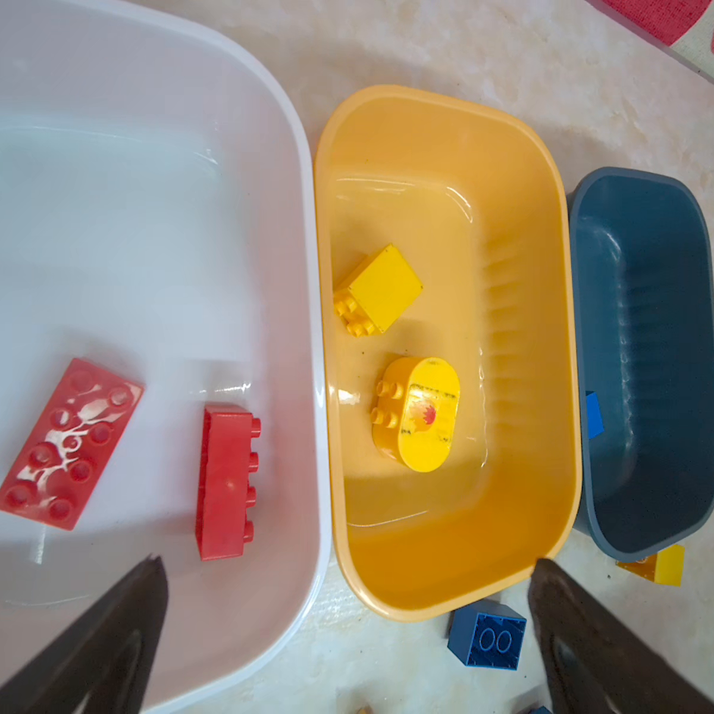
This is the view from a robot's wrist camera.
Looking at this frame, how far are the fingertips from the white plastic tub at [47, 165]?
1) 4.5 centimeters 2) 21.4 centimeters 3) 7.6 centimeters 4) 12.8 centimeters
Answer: 2) 21.4 centimeters
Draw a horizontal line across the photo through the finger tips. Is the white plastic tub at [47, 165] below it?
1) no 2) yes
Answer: 1) no
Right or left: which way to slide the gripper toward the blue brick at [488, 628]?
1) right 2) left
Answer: 1) right
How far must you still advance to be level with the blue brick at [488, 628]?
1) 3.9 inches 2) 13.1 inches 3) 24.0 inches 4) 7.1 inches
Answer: 1) 3.9 inches
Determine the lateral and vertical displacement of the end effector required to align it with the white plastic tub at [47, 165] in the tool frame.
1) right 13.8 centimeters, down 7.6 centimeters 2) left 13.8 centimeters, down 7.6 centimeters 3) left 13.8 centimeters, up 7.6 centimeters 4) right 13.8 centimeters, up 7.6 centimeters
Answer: 3) left 13.8 centimeters, up 7.6 centimeters
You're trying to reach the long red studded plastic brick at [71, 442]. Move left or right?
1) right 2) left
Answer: 2) left
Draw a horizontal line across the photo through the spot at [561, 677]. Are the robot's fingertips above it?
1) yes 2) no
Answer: 1) yes
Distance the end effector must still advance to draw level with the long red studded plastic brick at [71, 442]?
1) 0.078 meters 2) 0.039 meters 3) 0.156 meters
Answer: 1) 0.078 meters
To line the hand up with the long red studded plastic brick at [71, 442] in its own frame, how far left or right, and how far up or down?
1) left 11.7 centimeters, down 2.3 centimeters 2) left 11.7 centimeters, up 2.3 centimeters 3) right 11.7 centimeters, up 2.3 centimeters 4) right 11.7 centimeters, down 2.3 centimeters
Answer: 1) left 11.7 centimeters, down 2.3 centimeters
